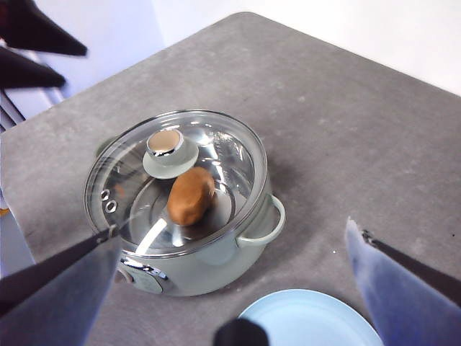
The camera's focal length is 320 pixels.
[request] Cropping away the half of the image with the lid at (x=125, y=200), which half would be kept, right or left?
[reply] right
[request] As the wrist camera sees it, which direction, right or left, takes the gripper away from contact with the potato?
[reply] right
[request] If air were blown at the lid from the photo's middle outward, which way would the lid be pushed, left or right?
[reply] left
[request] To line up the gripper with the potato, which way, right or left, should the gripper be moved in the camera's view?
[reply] left
